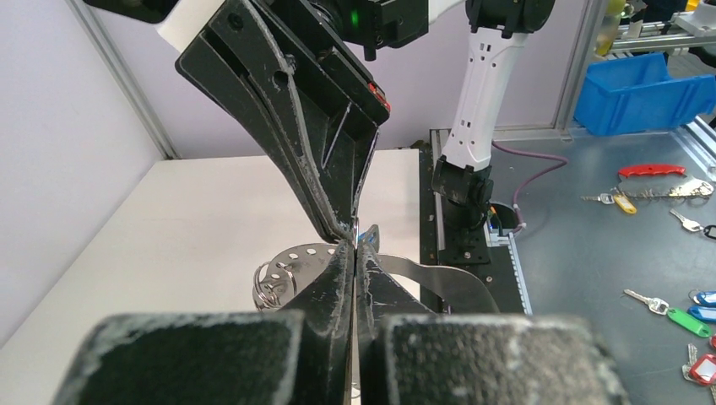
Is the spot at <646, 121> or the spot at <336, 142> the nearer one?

the spot at <336, 142>

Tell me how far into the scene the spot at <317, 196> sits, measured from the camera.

162 mm

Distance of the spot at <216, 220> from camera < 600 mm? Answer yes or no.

no

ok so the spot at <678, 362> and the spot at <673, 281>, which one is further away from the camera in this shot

the spot at <673, 281>

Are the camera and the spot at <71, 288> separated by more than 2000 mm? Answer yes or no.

no

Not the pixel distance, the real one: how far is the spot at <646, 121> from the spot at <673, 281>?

412 mm

